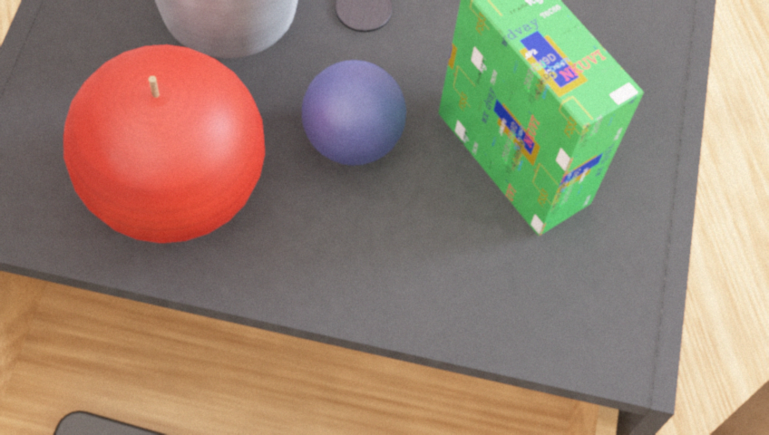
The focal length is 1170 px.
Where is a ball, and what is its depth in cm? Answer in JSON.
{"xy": [354, 112], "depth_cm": 45.6}
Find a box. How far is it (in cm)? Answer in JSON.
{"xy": [536, 103], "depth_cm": 42.5}
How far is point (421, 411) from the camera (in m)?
0.547
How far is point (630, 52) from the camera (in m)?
0.526
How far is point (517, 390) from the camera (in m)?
0.554
